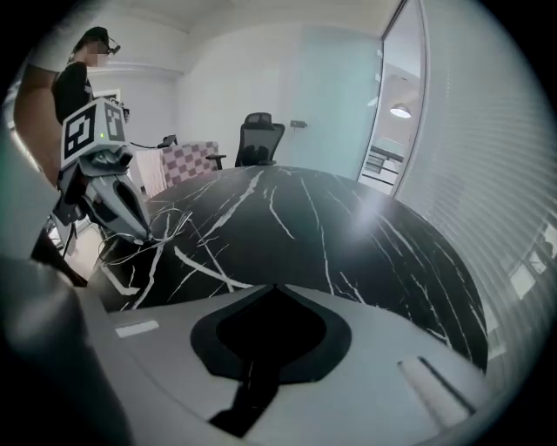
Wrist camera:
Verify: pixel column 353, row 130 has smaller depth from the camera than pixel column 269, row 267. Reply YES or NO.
NO
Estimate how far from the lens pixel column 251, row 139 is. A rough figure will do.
44 in
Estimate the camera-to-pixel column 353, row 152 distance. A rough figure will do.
44 in
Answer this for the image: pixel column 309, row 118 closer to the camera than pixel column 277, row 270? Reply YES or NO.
NO
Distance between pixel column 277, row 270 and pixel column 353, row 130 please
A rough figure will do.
58 in
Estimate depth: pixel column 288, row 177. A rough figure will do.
16 in
